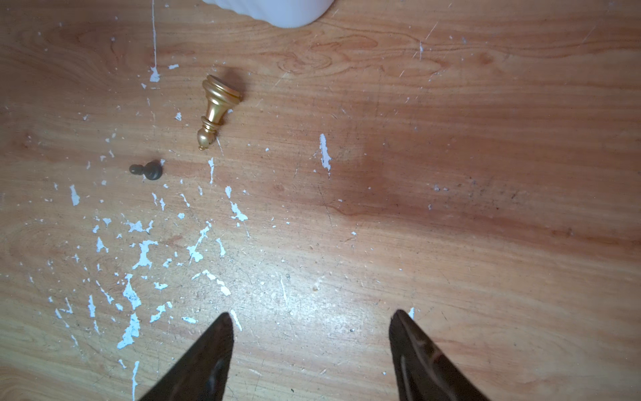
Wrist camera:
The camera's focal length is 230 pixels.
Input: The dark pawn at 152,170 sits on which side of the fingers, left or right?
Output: left
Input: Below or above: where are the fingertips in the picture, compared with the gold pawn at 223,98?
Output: below
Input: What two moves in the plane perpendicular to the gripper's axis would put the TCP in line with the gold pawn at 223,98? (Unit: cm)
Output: left 7.2 / up 7.3
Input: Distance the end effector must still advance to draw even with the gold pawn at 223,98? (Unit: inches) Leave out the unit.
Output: 5.0
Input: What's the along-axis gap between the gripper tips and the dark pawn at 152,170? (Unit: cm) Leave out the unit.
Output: 12.9
